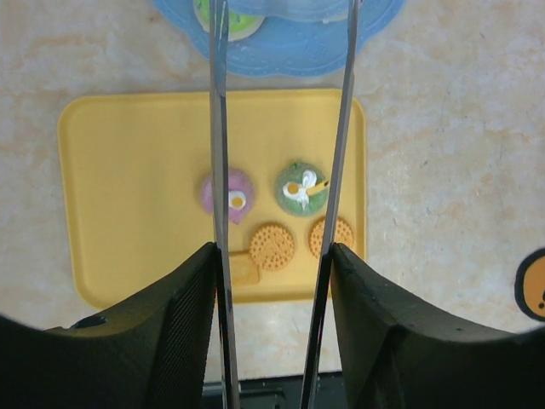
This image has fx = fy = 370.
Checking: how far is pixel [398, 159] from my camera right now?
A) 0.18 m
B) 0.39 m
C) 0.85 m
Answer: B
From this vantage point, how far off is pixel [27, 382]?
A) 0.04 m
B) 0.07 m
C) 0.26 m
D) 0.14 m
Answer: A
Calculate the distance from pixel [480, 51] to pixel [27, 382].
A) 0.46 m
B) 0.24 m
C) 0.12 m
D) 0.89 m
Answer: A
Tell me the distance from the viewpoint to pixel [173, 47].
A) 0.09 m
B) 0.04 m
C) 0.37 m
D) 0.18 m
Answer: C
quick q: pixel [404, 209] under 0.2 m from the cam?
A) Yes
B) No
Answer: B
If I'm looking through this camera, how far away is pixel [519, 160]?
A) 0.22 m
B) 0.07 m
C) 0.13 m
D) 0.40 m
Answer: D
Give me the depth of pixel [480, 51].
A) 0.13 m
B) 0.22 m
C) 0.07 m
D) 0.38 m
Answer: D
